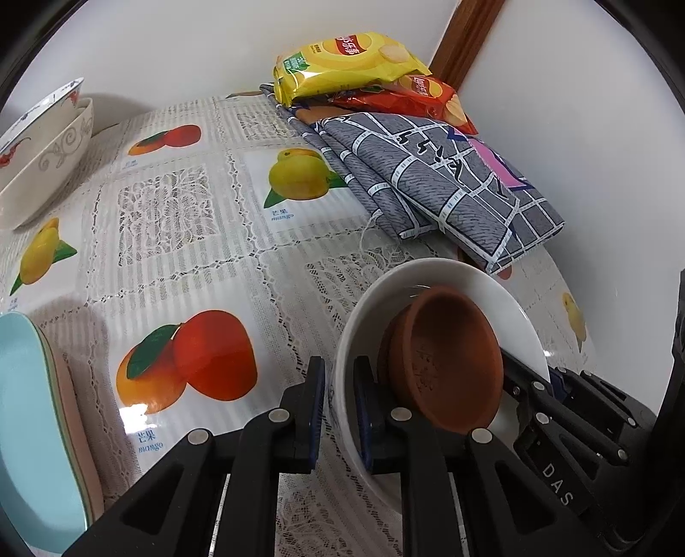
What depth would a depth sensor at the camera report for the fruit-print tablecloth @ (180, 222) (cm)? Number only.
15.8

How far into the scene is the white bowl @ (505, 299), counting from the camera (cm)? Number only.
12.5

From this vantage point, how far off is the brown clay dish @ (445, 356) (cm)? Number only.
13.0

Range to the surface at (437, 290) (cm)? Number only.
11.3

